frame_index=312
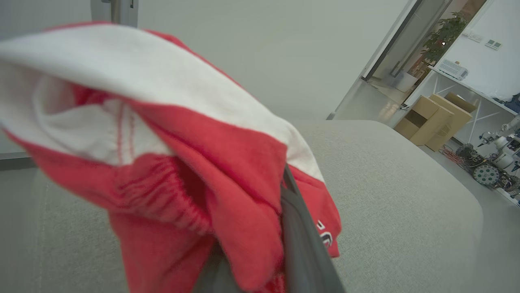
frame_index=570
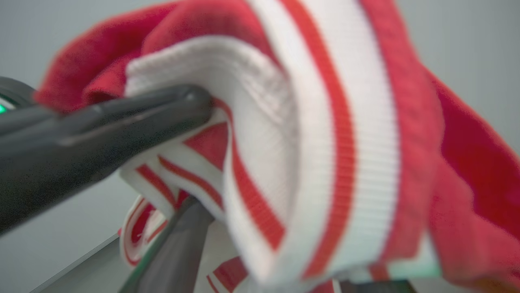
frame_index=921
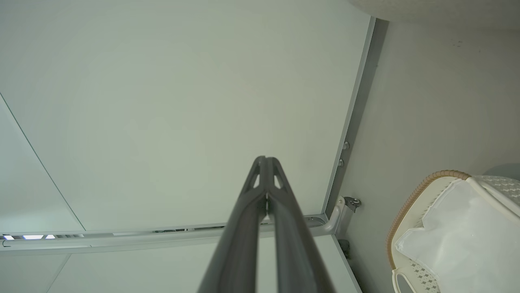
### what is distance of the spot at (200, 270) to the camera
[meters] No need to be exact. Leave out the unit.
0.78

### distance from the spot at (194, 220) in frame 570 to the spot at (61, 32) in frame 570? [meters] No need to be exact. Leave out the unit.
0.59

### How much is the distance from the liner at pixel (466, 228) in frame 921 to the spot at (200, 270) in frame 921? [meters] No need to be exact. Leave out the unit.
0.83

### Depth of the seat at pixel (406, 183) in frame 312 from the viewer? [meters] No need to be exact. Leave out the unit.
0.52

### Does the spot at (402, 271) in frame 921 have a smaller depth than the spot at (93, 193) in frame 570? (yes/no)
yes

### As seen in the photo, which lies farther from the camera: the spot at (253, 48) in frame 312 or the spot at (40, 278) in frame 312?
spot at (253, 48) in frame 312

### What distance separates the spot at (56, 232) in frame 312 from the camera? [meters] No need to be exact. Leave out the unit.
0.20

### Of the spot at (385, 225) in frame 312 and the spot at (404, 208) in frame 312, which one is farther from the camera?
spot at (404, 208) in frame 312

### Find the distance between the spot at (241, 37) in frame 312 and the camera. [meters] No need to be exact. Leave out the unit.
0.59

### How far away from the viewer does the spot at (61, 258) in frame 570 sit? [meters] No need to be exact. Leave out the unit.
0.48

